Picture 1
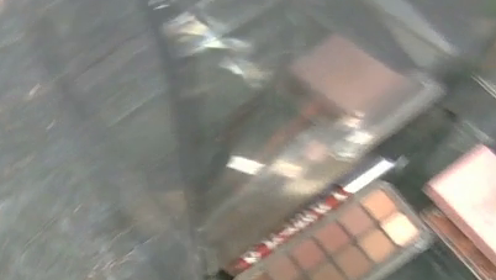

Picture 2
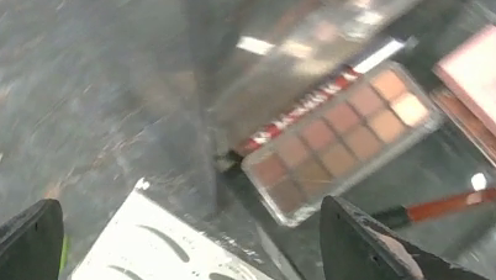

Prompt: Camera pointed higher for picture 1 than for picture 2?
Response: yes

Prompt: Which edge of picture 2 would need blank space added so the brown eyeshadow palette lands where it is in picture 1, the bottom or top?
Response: top

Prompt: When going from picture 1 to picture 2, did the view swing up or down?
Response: down

